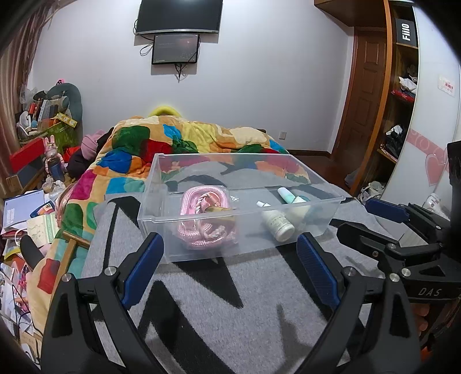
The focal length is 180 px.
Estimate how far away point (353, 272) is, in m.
0.062
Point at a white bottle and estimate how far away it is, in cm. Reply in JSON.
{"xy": [278, 223], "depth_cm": 19.2}
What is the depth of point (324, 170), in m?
1.902
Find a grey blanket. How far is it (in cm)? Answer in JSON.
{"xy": [230, 302], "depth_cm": 15.1}
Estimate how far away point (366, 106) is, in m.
1.482
